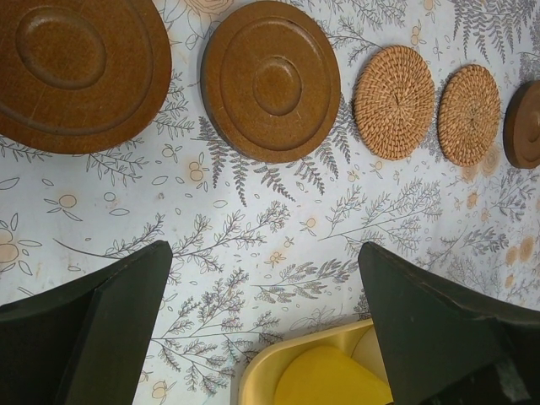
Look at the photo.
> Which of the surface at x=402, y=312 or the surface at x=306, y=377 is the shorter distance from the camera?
The surface at x=402, y=312 is closest.
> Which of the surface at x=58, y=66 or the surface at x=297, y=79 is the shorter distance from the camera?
The surface at x=58, y=66 is closest.
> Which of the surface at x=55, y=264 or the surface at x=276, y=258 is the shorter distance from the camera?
The surface at x=55, y=264 is closest.
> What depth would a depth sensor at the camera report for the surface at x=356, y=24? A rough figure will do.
Around 27 cm.
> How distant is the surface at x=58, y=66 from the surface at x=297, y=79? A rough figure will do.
Around 15 cm, point to point.
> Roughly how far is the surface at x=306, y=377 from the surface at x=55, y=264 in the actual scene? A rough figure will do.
20 cm
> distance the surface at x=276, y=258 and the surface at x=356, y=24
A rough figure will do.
Just about 20 cm.
